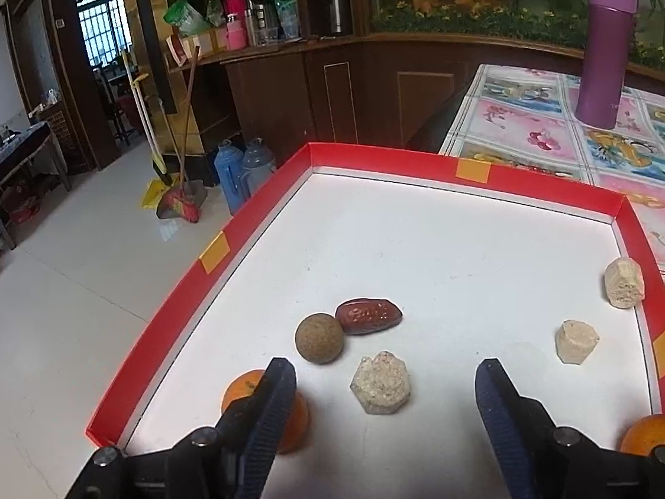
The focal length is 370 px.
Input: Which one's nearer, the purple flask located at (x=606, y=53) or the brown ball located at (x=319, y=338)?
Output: The brown ball
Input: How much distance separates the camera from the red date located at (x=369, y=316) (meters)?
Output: 0.171m
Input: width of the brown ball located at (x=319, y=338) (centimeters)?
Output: 2.3cm
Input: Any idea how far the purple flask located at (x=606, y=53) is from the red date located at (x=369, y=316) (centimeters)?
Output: 44.9cm
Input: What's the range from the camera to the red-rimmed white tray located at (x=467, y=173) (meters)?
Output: 0.261m
